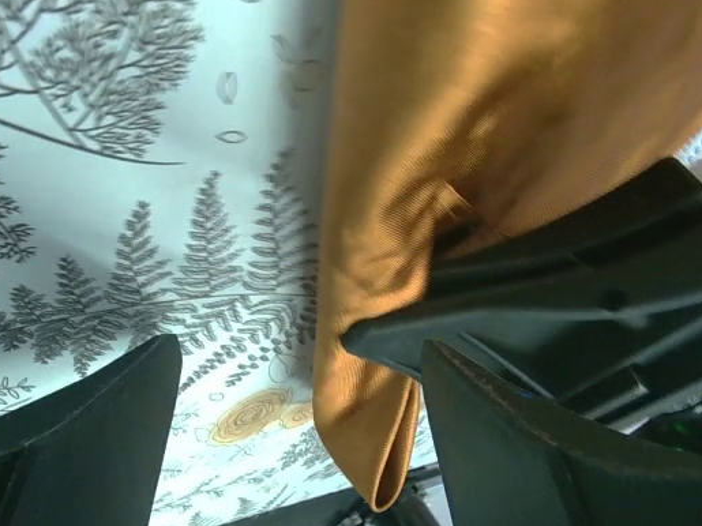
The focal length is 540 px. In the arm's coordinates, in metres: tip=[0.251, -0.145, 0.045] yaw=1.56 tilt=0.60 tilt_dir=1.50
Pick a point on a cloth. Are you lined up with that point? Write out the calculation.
Cloth: at (457, 82)
Where the gripper would land if lowered vertically: (248, 284)
Offset right in the image: about 0.047 m
Offset up in the image: about 0.063 m
Image right, in the arm's axes = (cos(yaw), sin(yaw)) = (cos(1.56), sin(1.56)) = (0.011, 1.000)
Image up, in the arm's axes = (-sin(yaw), cos(yaw)) = (-1.000, 0.011)
Move = offset right * image right + offset up * image up = 0.047 * (0.011, 1.000) + 0.063 * (-1.000, 0.011) = (-0.062, 0.048) m
New position = tip + move = (0.251, -0.145) + (-0.062, 0.048) = (0.189, -0.097) m
Length of the move = sqrt((-0.062)^2 + 0.048^2) = 0.078 m
Lined up (within 0.02 m)? 0.078 >= 0.02, so no
